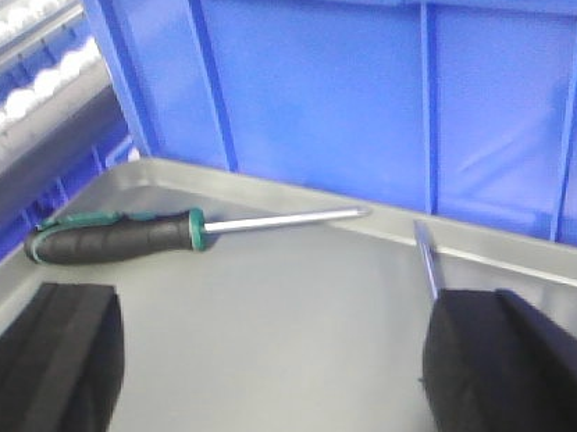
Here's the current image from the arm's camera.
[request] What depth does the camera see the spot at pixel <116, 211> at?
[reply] Around 41.9 centimeters
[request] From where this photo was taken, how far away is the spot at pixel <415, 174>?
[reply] Around 38.5 centimeters
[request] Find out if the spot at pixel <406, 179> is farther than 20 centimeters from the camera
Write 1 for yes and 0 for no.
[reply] 1
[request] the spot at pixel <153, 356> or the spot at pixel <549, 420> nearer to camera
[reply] The spot at pixel <549, 420>
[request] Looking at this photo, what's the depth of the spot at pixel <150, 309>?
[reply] Around 38.9 centimeters
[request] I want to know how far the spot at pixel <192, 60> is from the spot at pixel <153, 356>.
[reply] Around 17.0 centimeters
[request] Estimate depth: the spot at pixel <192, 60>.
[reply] Around 40.5 centimeters
